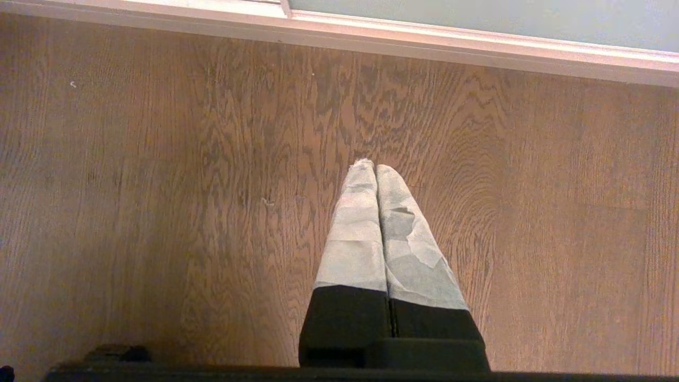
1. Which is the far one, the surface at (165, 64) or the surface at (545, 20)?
The surface at (165, 64).
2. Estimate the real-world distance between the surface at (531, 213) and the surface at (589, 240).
113 millimetres.
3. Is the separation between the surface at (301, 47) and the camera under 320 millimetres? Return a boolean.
False
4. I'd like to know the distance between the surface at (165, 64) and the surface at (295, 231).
348 millimetres.
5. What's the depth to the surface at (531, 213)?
574 millimetres.
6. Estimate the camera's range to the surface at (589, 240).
578 millimetres.
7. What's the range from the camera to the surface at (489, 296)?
573 millimetres.
